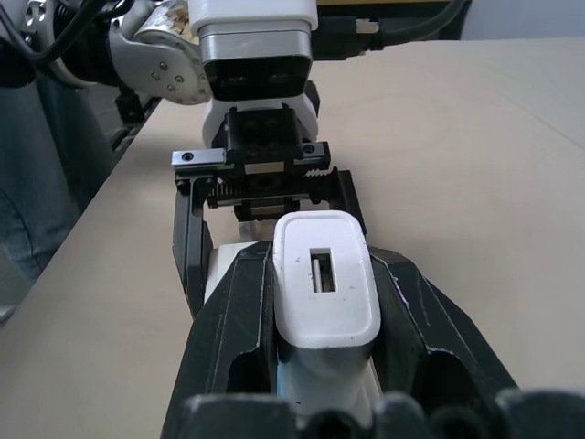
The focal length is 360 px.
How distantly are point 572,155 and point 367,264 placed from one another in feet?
1.002

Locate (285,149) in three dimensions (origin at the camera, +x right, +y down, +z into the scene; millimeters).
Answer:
(-1, -31, 159)

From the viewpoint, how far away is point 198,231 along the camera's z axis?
5.80 inches

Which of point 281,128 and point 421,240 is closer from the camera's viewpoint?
point 281,128

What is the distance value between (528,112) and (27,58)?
430 mm

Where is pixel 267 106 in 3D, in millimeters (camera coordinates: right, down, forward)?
(-9, -50, 160)

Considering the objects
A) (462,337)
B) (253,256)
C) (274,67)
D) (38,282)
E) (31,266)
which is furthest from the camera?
(31,266)

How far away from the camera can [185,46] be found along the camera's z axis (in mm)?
215

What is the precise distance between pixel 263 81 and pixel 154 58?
119mm

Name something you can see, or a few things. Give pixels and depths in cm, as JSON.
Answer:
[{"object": "white charger", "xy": [326, 291], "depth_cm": 8.1}]

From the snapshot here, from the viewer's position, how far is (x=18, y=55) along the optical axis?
0.237 metres

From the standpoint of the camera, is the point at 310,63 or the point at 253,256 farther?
the point at 310,63

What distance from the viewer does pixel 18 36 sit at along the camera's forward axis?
212 millimetres

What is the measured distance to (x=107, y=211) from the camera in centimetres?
25.1

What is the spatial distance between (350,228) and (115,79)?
8.89 inches

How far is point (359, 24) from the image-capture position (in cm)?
14.3

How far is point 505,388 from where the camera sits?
56 millimetres

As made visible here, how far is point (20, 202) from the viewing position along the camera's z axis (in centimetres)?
70.8
